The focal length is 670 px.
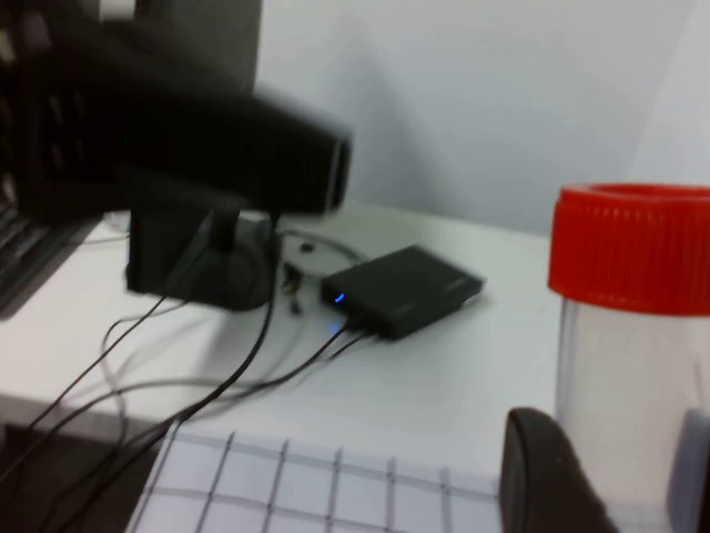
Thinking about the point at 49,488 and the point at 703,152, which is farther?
the point at 703,152

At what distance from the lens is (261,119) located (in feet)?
0.424

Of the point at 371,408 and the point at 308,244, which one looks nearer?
the point at 371,408

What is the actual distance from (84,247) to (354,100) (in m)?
0.428

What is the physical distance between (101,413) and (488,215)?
25.83 inches

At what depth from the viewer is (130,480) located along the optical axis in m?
0.505

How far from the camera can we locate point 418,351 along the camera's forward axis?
695 mm

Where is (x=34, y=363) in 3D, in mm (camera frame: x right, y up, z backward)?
(-269, -78, -584)

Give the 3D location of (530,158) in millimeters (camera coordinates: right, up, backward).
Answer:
(264, 166, -961)

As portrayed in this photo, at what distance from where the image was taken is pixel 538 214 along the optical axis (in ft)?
3.279

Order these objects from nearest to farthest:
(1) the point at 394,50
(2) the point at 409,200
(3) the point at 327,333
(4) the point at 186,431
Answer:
(4) the point at 186,431
(3) the point at 327,333
(1) the point at 394,50
(2) the point at 409,200

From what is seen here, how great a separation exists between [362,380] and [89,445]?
24.4 centimetres

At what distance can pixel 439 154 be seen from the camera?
0.984 m

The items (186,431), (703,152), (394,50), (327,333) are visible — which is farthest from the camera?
(394,50)

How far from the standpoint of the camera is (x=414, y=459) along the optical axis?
555mm

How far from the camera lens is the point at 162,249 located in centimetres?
65.8

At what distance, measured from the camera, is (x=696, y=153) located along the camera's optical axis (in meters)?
0.828

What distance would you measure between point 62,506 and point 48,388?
11.7cm

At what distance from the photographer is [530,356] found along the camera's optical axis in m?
0.723

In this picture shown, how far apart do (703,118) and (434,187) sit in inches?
14.22

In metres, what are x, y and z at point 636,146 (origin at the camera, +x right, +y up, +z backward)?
(0.398, 0.176, -0.927)

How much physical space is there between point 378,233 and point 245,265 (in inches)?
9.14

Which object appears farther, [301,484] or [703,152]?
[703,152]
